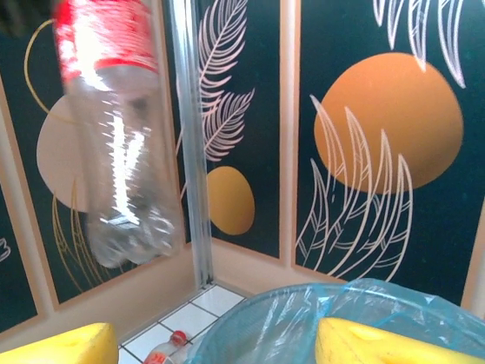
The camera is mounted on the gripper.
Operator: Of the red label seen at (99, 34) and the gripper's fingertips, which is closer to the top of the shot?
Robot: the red label seen at (99, 34)
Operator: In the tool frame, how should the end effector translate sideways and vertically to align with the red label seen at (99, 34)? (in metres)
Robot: left 0.065 metres / up 0.077 metres
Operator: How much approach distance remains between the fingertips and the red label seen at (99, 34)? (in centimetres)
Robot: roughly 15.5 centimetres
